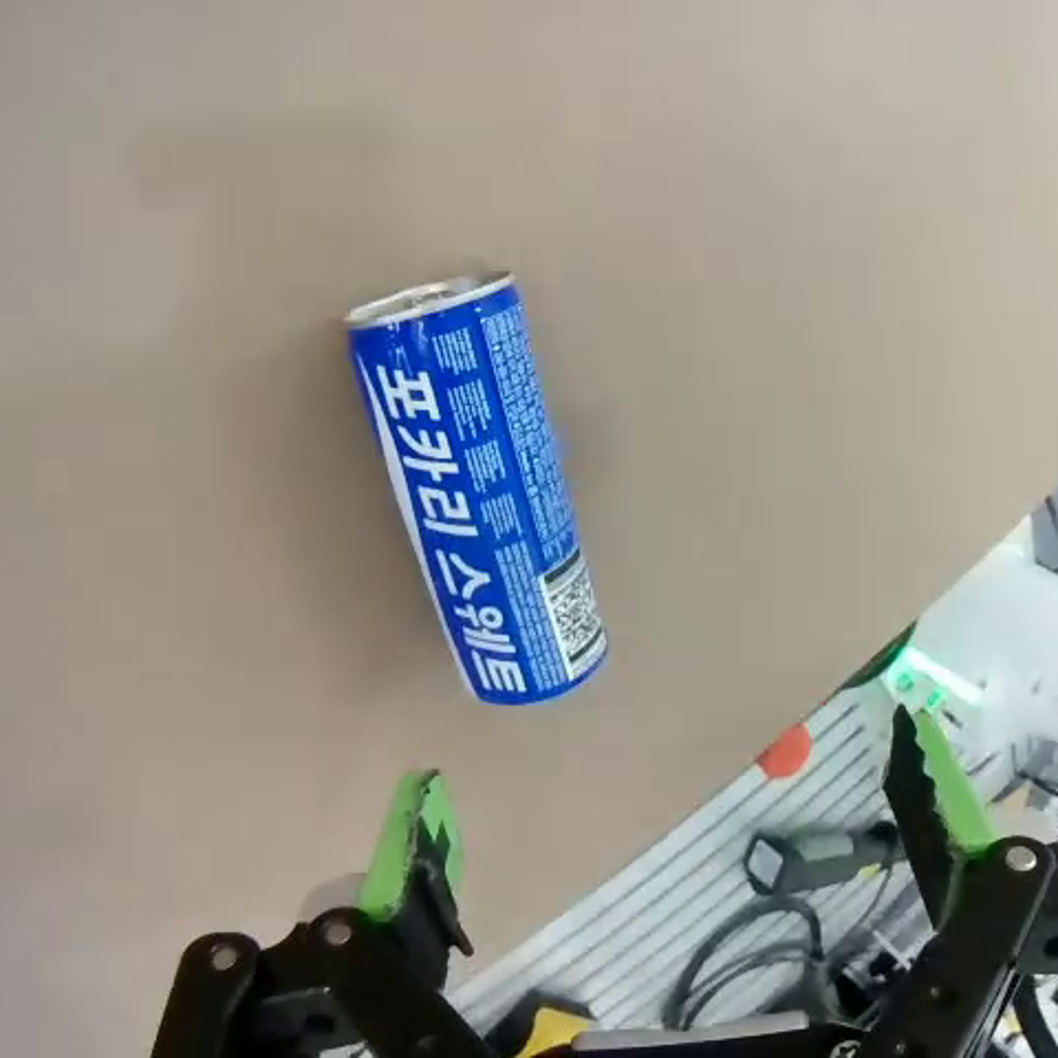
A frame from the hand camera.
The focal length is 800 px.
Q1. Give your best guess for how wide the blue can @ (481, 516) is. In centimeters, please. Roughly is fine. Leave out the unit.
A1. 5

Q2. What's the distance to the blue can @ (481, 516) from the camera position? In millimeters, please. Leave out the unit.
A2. 223

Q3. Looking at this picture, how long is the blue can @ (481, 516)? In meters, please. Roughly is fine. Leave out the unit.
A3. 0.14

